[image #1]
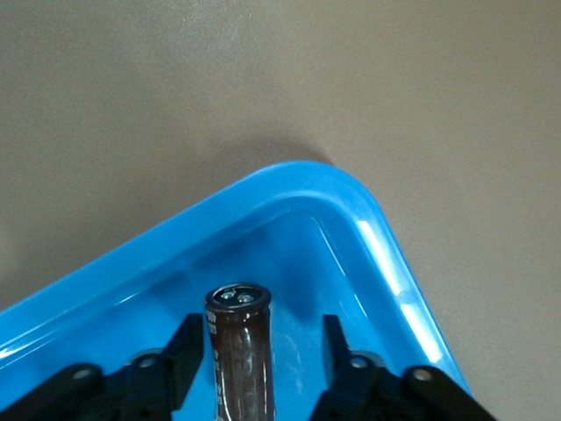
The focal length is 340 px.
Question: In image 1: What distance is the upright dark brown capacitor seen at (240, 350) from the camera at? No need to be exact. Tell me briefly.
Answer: Maybe 14 cm.

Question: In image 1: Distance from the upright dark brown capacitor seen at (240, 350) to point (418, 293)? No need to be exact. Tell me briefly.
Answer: Estimated: 8 cm.

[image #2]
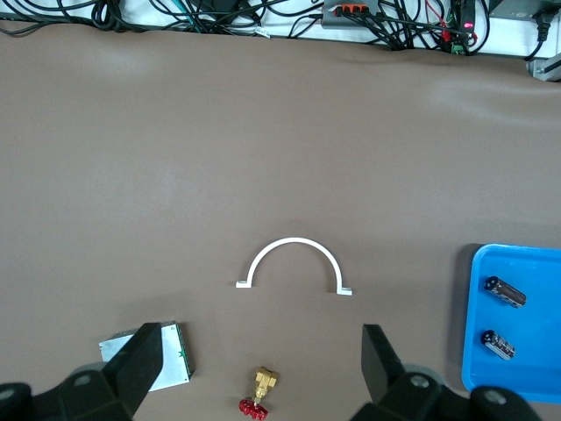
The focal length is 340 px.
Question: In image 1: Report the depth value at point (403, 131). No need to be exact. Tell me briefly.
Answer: I'd estimate 16 cm.

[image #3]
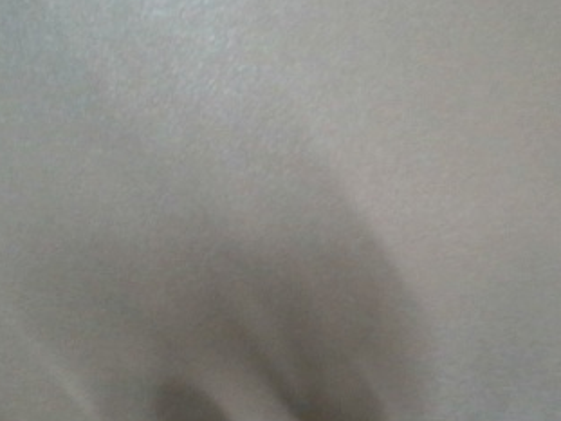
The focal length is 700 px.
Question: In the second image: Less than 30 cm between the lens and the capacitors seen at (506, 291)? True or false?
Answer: False.

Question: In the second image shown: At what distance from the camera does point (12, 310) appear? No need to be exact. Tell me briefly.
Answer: Depth: 58 cm.

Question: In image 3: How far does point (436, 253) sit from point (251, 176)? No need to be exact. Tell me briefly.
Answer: Approximately 5 cm.

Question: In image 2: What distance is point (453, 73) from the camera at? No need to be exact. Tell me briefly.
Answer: Approximately 62 cm.

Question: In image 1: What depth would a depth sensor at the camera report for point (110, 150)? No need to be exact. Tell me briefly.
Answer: 15 cm, roughly.

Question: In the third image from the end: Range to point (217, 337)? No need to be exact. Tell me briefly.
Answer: Depth: 14 cm.

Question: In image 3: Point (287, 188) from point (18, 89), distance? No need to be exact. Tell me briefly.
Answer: My estimate is 6 cm.

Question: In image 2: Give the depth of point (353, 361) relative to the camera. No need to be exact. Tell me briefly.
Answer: The camera is 60 cm from point (353, 361).

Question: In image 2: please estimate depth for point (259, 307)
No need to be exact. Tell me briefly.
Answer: 60 cm.

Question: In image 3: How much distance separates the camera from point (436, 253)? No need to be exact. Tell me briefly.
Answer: Somewhere near 16 cm.

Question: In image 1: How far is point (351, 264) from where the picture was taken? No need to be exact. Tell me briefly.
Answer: Point (351, 264) sits about 15 cm away.

